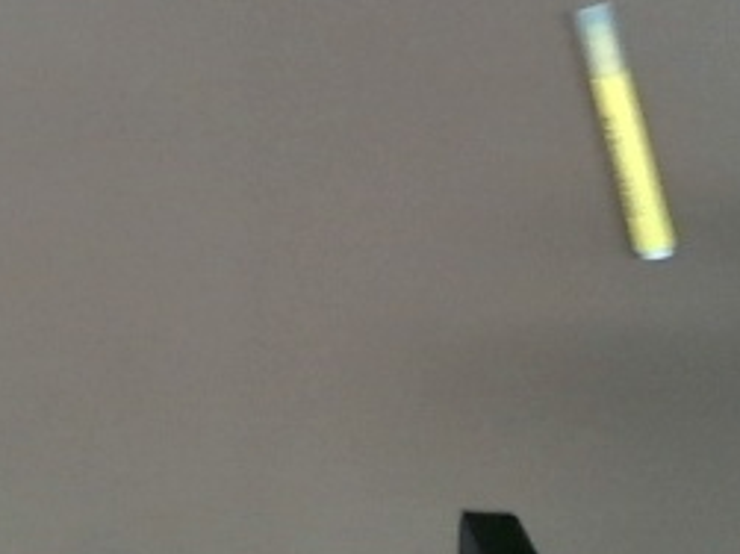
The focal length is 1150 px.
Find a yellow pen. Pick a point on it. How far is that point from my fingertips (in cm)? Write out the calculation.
Where the fingertips would meet: at (132, 534), depth ≈ 16.4 cm
Yellow pen: at (617, 101), depth ≈ 57.2 cm
Ahead = object depth - fingertip depth = 57.2 - 16.4 = 40.8 cm
Right of the fingertips ≈ 21.6 cm
Down from the fingertips ≈ -6.9 cm
Straight-line distance = √(ahead² + right² + down²) = √(40.8² + 21.6² + (-6.9)²) = 46.7 cm
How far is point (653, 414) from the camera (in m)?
0.599
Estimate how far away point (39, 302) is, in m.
0.620
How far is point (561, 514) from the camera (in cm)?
61.4
